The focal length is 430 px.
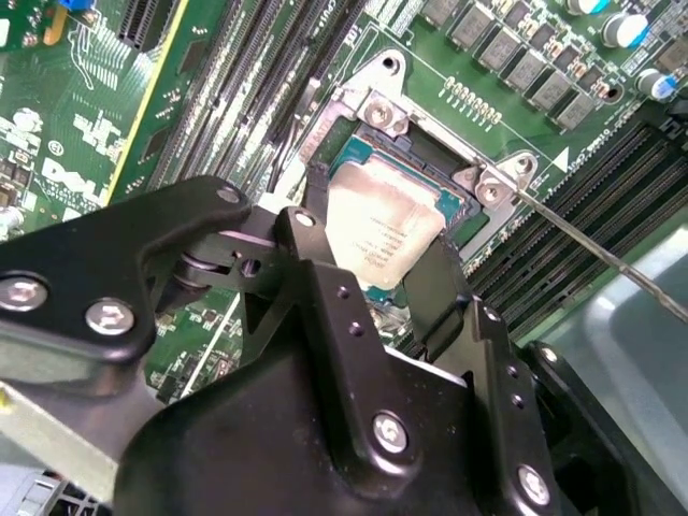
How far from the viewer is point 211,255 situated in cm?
9.9

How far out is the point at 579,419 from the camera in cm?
9.5

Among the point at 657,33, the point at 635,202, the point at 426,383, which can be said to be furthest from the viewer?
the point at 635,202

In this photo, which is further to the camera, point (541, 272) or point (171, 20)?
point (541, 272)

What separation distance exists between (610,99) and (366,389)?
12.4 cm

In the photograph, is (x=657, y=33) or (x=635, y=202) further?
(x=635, y=202)

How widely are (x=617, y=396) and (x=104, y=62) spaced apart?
0.662 ft

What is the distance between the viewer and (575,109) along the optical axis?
0.418 ft

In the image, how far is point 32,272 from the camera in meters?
0.061

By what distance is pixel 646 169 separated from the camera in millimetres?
140

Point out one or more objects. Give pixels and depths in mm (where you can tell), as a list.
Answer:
- cpu (382,232): 146 mm
- thin lever (581,242)
- open socket (459,191): 148 mm

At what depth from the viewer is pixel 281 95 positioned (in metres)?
0.135

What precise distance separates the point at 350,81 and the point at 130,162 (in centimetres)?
7.0

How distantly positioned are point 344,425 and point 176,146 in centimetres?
11.7

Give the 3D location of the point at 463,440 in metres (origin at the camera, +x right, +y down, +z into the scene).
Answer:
(0.022, 0.033, 0.077)

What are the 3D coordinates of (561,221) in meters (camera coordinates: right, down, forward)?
(0.060, -0.009, 0.116)

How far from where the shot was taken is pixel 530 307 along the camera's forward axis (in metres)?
0.173

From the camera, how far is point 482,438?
0.076m
